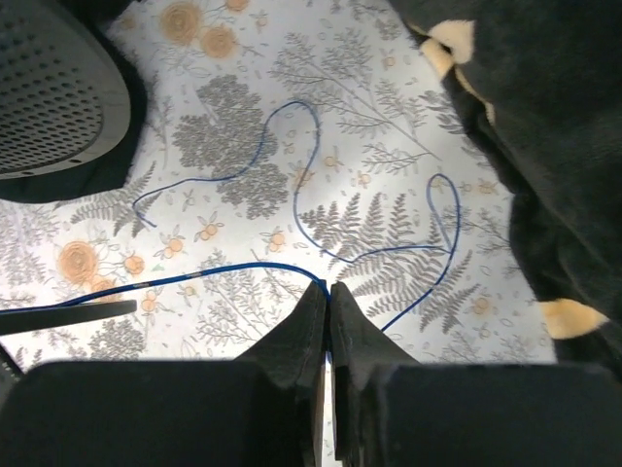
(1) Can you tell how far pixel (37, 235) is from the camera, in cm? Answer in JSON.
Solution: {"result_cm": 40.8}
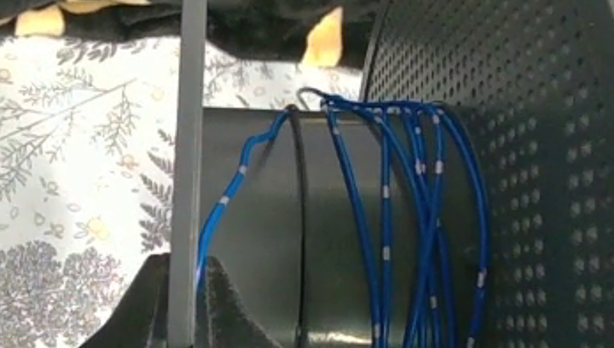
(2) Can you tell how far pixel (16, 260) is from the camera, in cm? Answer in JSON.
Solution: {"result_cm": 44.6}
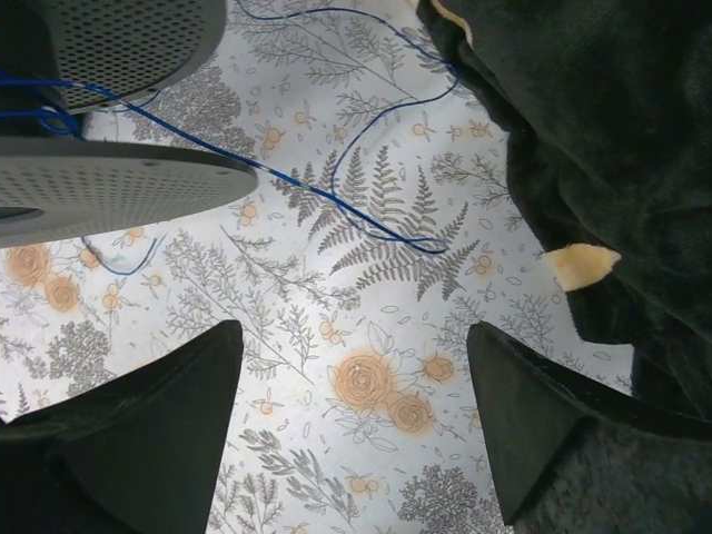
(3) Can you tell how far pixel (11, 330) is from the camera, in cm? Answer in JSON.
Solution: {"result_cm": 39.3}
